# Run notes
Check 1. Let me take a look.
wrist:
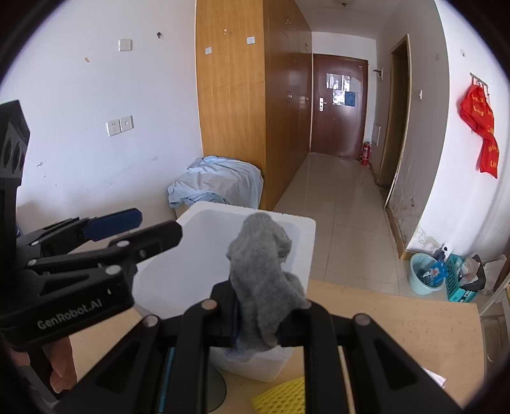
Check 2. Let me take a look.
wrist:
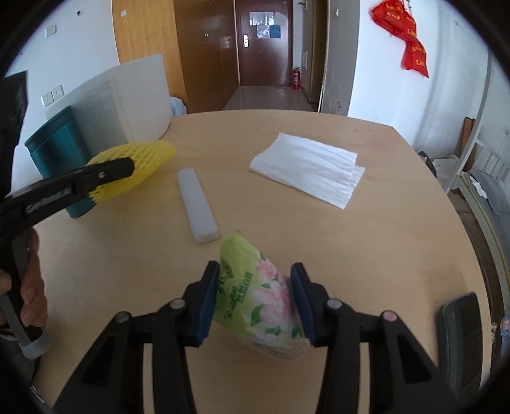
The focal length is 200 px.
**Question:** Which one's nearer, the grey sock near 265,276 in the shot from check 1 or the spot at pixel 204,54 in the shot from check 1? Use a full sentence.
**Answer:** Of the two, the grey sock near 265,276 in the shot from check 1 and the spot at pixel 204,54 in the shot from check 1, the one nearest the camera is the grey sock near 265,276 in the shot from check 1.

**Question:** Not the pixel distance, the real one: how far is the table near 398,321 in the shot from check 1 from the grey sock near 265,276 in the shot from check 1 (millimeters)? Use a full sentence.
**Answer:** Between the table near 398,321 in the shot from check 1 and the grey sock near 265,276 in the shot from check 1, the distance is 354 mm.

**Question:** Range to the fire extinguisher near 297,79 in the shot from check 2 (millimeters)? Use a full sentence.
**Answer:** The fire extinguisher near 297,79 in the shot from check 2 is at a depth of 2914 mm.

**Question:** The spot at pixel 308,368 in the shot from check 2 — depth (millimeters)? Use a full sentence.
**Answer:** The distance between the lens and the spot at pixel 308,368 in the shot from check 2 is 99 mm.

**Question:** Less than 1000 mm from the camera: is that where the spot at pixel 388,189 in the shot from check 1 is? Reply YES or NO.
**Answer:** NO.

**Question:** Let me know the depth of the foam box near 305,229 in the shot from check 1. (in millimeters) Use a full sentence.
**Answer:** Seen from the camera, the foam box near 305,229 in the shot from check 1 lies at a depth of 232 mm.

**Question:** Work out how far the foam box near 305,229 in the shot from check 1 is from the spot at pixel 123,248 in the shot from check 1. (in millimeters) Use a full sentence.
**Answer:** The distance from the foam box near 305,229 in the shot from check 1 to the spot at pixel 123,248 in the shot from check 1 is 197 mm.

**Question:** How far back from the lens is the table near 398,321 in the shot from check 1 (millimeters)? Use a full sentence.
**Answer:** Along the camera's viewing axis, the table near 398,321 in the shot from check 1 is 247 mm out.

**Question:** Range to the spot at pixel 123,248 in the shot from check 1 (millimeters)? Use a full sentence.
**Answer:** Looking through the camera, the spot at pixel 123,248 in the shot from check 1 is about 83 mm away.

